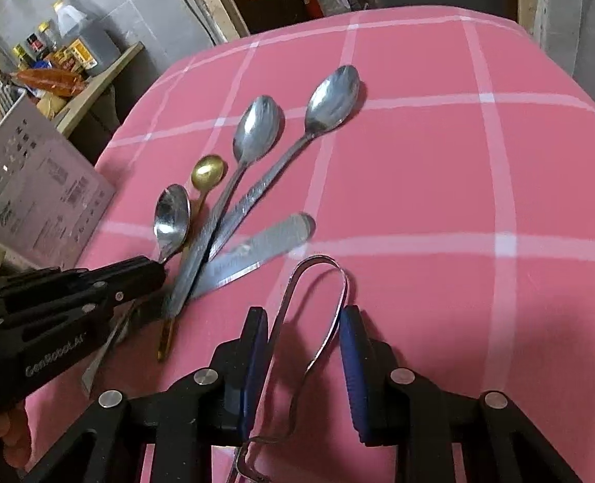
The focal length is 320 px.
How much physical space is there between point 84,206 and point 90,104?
0.458 meters

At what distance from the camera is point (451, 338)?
0.102m

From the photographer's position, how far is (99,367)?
0.160m

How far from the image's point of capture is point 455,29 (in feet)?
0.620

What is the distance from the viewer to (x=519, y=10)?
45.0cm

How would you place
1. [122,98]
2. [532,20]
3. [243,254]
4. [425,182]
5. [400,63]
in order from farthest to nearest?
[122,98]
[532,20]
[400,63]
[243,254]
[425,182]

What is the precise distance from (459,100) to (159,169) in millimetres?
233

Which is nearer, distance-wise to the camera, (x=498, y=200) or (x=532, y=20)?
(x=498, y=200)

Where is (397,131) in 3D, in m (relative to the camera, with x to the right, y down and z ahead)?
(0.057, -0.063, 0.169)

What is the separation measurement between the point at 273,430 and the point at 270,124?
0.593ft

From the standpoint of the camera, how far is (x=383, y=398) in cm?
7.1

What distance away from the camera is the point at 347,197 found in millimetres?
161

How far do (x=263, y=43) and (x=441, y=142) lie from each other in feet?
0.716

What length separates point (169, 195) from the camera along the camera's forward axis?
192mm

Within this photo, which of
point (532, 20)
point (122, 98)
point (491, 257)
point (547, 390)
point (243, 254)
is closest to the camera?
point (547, 390)

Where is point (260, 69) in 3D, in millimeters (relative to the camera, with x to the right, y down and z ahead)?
(-33, -153, 255)

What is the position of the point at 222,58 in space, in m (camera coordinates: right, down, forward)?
(-0.081, -0.196, 0.295)

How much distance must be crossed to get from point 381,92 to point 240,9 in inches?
26.36

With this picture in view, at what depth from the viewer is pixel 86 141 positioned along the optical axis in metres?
0.708

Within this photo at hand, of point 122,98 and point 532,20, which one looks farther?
point 122,98

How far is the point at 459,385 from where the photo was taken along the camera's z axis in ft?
0.306

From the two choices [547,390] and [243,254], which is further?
[243,254]

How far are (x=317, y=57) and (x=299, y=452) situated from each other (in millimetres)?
266
